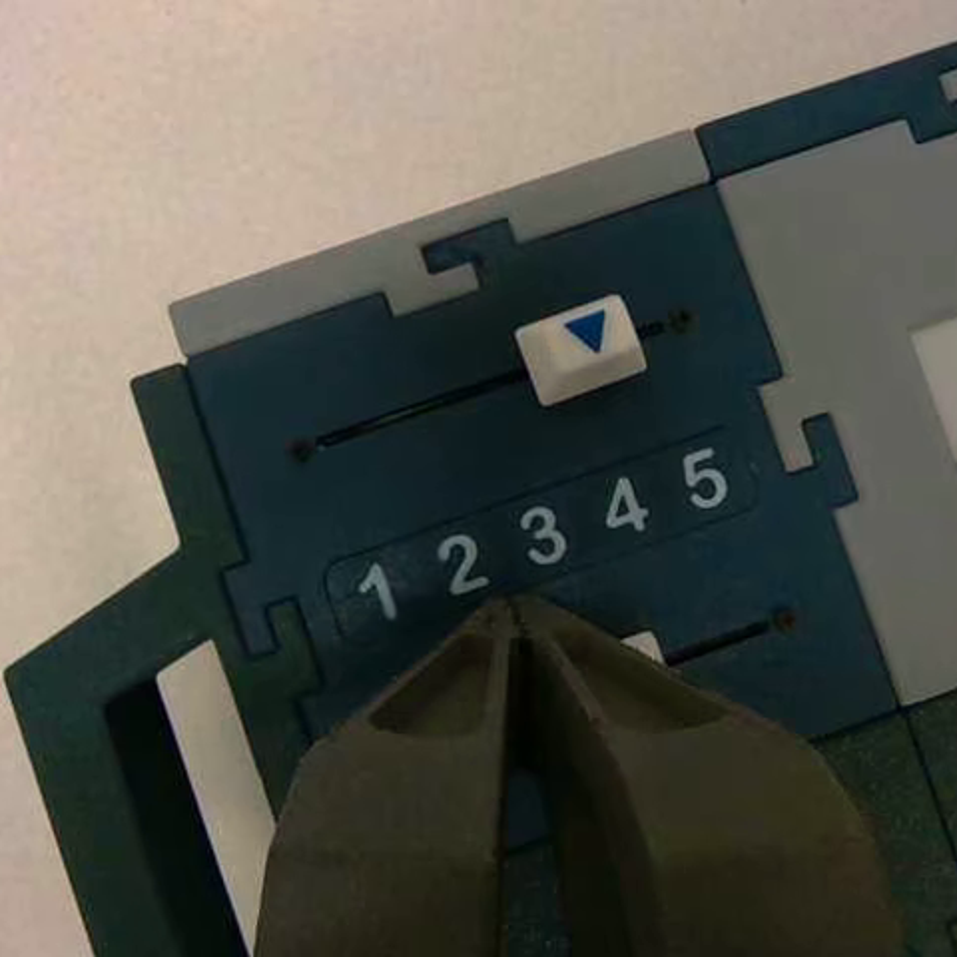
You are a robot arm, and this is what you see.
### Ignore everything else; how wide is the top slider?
2cm.

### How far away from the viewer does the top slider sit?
14cm.

